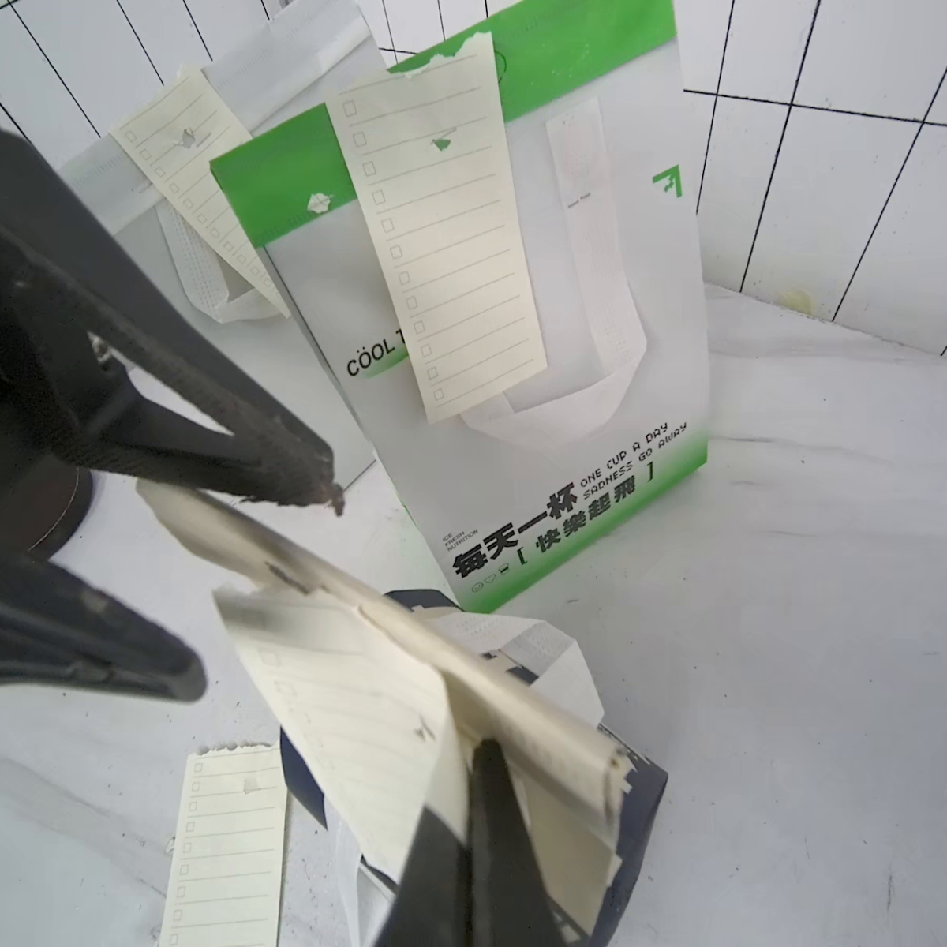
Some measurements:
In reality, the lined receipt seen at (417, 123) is 0.066 metres wide.
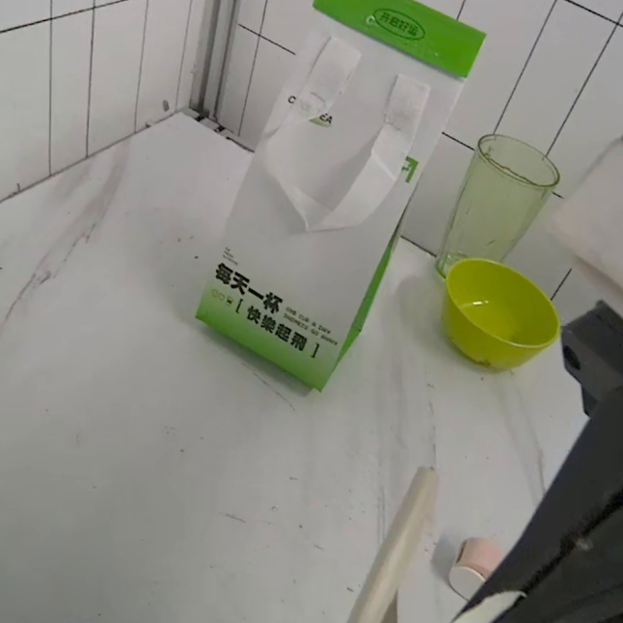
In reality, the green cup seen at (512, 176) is 0.069 metres wide.
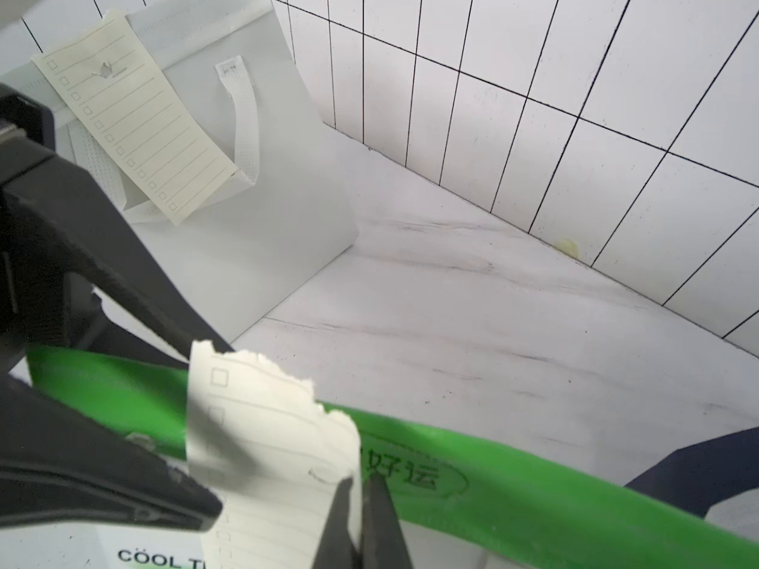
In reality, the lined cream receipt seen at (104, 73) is 0.067 metres wide.
